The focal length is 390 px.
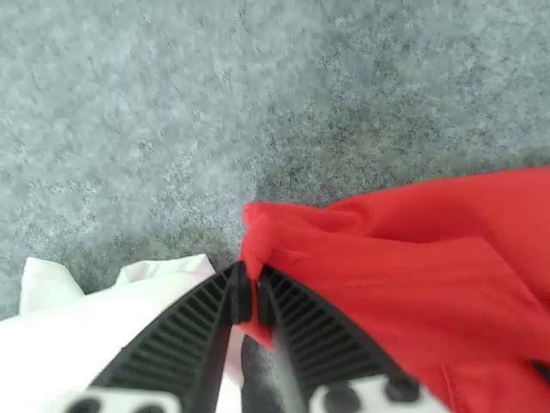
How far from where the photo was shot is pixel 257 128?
203 mm

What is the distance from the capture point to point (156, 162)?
215 mm

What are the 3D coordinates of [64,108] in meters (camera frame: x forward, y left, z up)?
(0.228, 0.122, 0.057)

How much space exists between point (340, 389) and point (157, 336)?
4.5cm

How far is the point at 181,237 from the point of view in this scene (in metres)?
0.212

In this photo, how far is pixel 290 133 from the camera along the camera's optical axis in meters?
0.200

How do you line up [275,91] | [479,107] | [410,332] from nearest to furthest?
[410,332]
[479,107]
[275,91]

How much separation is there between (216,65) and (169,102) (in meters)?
0.033

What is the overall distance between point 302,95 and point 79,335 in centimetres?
15.0

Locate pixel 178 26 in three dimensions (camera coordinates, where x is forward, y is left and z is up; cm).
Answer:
(21.3, 5.2, 9.9)

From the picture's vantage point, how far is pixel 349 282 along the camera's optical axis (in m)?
0.161

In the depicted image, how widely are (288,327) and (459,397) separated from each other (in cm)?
10.7

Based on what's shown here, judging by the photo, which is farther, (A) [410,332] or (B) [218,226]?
(B) [218,226]

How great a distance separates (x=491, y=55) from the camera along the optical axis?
179 mm

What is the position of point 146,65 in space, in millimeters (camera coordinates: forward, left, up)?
(217, 71, 78)

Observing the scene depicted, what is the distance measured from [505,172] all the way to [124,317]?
0.169m

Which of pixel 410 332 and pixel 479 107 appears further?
pixel 479 107

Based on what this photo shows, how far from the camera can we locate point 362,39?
0.192m

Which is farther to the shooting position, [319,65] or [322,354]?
[319,65]

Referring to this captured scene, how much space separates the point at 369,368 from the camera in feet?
0.272

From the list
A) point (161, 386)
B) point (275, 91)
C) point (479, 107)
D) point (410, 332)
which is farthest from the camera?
point (275, 91)

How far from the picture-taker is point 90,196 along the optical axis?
0.224m

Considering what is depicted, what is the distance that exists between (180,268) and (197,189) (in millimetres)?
43
